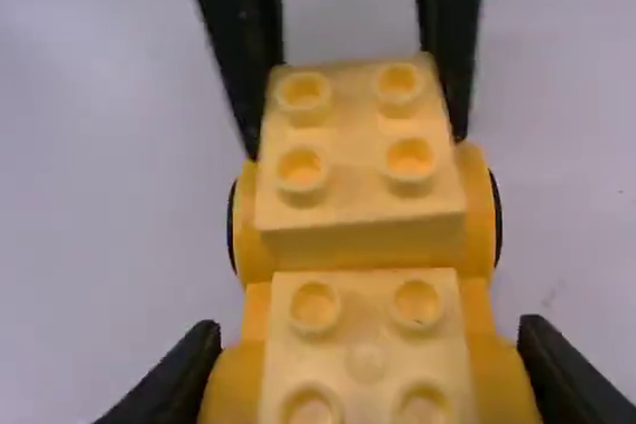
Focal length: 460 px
Q1. Could you work out how far sideways the hand needs to shift to line up with the square yellow plastic block at column 356, row 116? I need it in centimeters.
A1. left by 0.4cm

Q2. What's the distance to the square yellow plastic block at column 356, row 116 from the camera position? I need it in centimeters.
A2. 8.3cm

